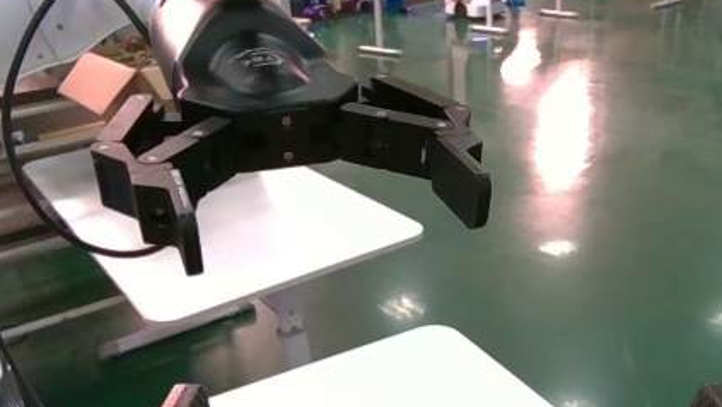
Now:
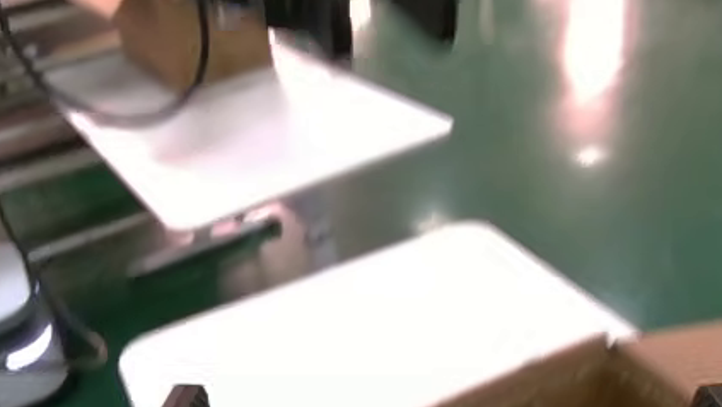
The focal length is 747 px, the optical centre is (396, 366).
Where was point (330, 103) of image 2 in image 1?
[309, 199]
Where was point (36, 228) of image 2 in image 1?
[11, 305]
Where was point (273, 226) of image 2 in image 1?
[247, 311]
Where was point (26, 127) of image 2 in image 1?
[9, 210]
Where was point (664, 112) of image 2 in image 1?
[627, 211]
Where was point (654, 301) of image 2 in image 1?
[616, 396]
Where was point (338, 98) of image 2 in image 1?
[317, 194]
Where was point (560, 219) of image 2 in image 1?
[527, 312]
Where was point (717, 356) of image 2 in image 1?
out of view
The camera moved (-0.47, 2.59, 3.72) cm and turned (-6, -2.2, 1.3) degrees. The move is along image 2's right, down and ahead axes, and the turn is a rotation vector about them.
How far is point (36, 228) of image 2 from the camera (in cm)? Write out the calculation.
Same point in image 1: (11, 305)
Lens distortion: small
Corrected for the turn = (11, 305) rotated by (6, 2.2, -1.3) degrees = (40, 236)
Parallax in y = 236 - 228 = 8 px, too small to triangulate
Estimated depth ≈ 281.7 cm
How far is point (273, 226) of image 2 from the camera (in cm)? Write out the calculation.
Same point in image 1: (247, 311)
Lens distortion: small
Corrected for the turn = (247, 311) rotated by (6, 2.2, -1.3) degrees = (273, 235)
Parallax in y = 235 - 226 = 9 px, too small to triangulate
Estimated depth ≈ 264.8 cm
